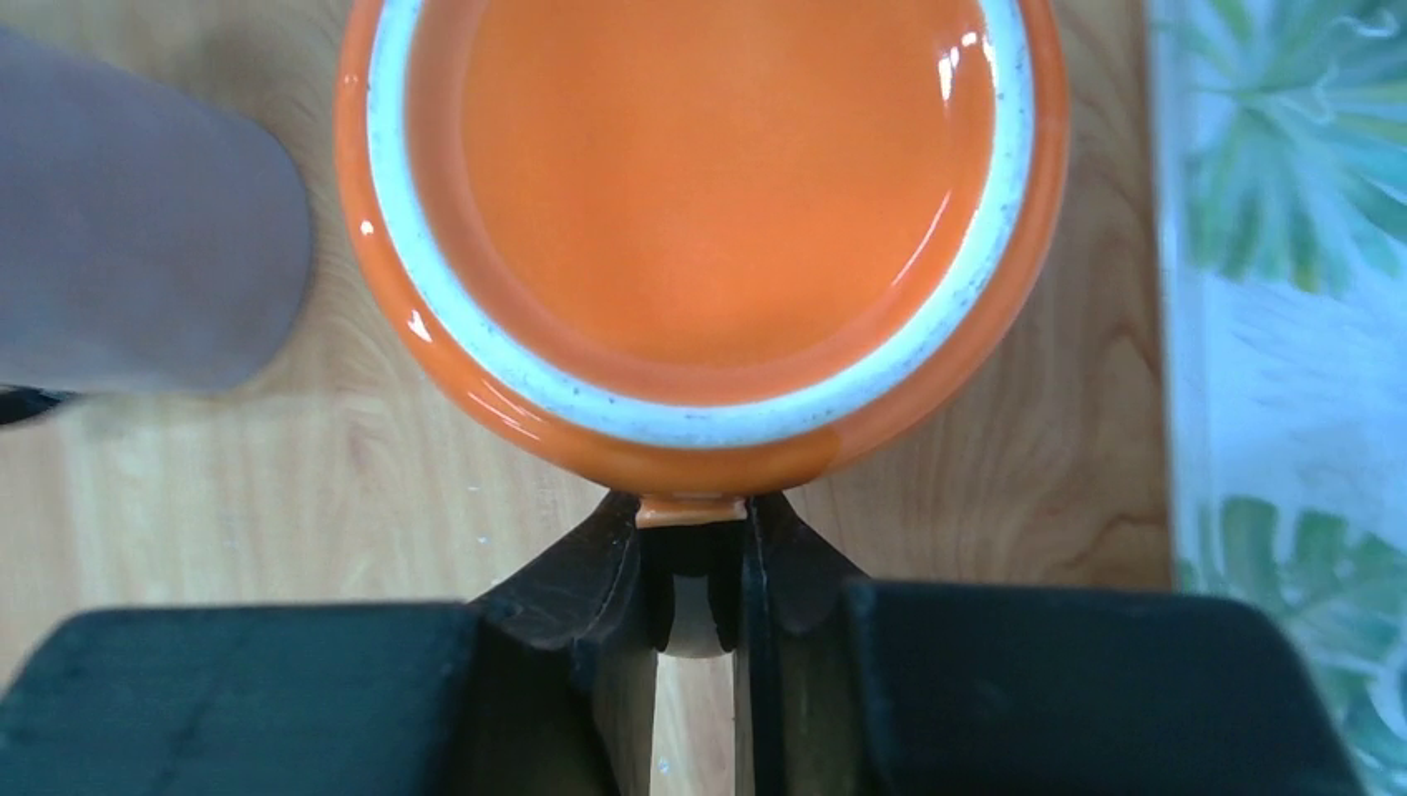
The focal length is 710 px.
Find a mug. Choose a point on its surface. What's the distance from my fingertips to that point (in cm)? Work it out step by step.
Where the fingertips would meet: pixel (667, 480), depth ~ 14.9 cm
Mug: pixel (701, 206), depth ~ 10.7 cm
Forward = object depth - fingertip depth = 10.7 - 14.9 = -4.2 cm
Right of the fingertips ~ 0.7 cm
Down from the fingertips ~ -4.6 cm
Total distance = sqrt(forward**2 + right**2 + down**2) = sqrt((-4.2)**2 + 0.7**2 + (-4.6)**2) = 6.3 cm
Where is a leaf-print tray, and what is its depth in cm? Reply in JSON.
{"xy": [1276, 73], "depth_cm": 14.1}
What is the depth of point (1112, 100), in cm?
15.4
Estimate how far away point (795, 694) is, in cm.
4.9
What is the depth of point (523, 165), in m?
0.10
